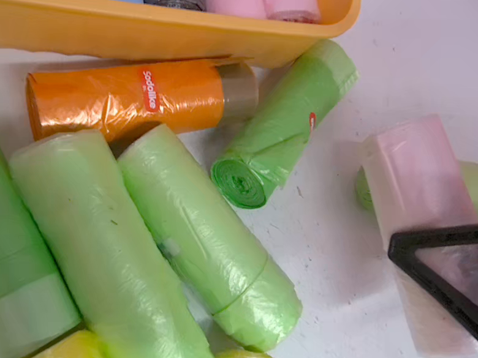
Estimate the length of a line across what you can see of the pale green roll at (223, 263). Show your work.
Real size ≈ 13.3 cm
Endpoints: (131, 145), (282, 339)
Size in the image = √((282 - 131)² + (339 - 145)²) = 246 px
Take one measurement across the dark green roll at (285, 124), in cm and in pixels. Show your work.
Real size ≈ 3.9 cm
Endpoints: (261, 105), (307, 142)
Size in the image = √((307 - 261)² + (142 - 105)²) = 59 px
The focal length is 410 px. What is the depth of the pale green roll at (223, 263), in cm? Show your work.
Depth = focal length · real size / size in the image = 410 · 13.3 / 246 = 22.2 cm
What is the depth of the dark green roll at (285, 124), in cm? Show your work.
Depth = focal length · real size / size in the image = 410 · 3.9 / 59 = 27.1 cm
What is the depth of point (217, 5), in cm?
28.7
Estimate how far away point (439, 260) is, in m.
0.231
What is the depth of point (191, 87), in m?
0.259
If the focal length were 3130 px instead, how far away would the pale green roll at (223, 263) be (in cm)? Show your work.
Depth = focal length · real size / size in the image = 3130 · 13.3 / 246 = 169.2 cm
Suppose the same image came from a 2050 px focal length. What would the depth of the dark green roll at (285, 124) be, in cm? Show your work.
Depth = focal length · real size / size in the image = 2050 · 3.9 / 59 = 135.5 cm
